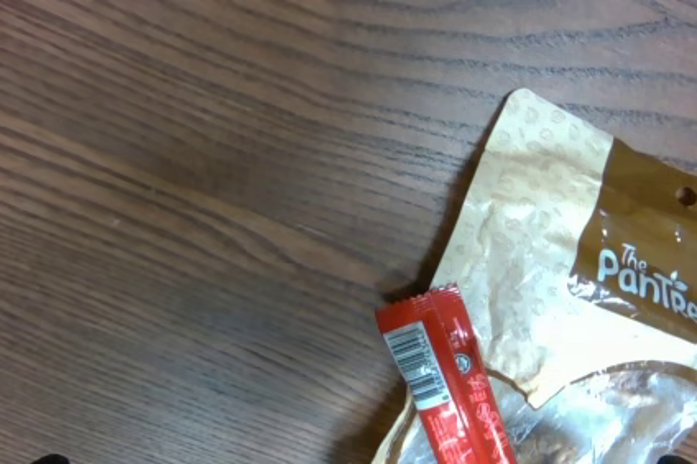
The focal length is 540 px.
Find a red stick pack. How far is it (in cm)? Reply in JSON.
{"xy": [426, 328], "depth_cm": 20.2}
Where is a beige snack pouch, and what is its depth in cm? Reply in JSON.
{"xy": [645, 287], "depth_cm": 19.2}
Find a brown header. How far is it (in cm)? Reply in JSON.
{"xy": [668, 244], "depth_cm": 19.3}
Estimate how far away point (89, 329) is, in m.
0.22
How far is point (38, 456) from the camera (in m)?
0.24
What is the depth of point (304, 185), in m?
0.20
